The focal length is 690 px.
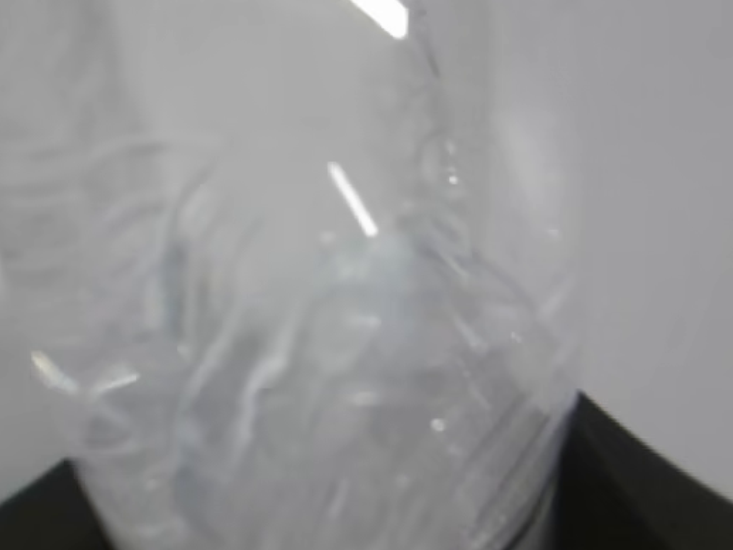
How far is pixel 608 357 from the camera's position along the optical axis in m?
0.325

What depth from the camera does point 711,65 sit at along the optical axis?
31.5 centimetres

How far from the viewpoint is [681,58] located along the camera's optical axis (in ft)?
1.054

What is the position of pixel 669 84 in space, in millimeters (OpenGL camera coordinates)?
(141, 89, -323)

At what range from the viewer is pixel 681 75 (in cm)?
32.1

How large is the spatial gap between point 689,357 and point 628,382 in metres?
0.028

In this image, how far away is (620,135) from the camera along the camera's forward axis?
0.327 metres

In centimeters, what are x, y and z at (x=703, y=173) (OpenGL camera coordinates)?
(15.1, 4.6, -31.4)

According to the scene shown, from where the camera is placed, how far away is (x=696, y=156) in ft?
1.035

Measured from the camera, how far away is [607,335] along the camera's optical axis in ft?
1.069

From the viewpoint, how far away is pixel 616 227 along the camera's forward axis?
1.075ft

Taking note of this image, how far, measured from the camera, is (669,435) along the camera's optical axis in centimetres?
31.2

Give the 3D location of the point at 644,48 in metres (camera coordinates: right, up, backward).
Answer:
(0.131, 0.107, -0.329)
